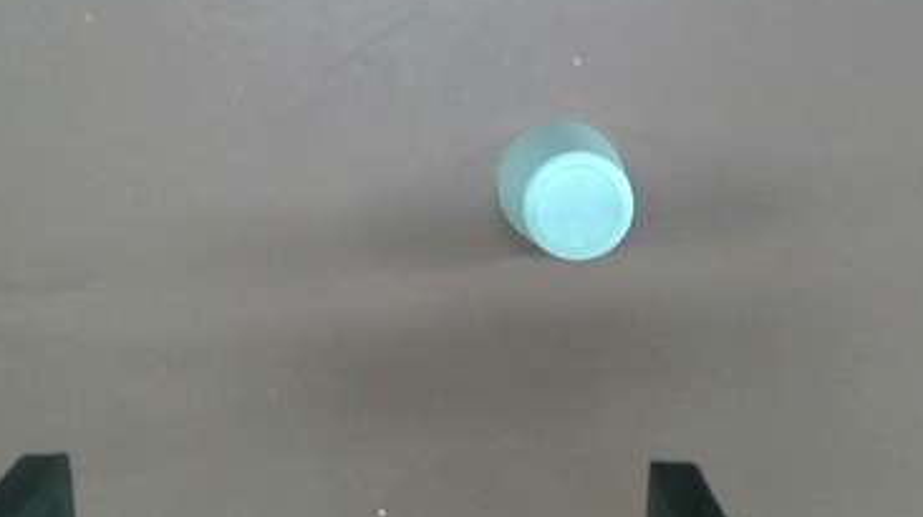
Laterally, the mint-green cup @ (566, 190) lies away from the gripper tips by 7.9 cm right.
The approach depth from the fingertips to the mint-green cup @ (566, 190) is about 32.7 cm.
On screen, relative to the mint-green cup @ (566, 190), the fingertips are lower.
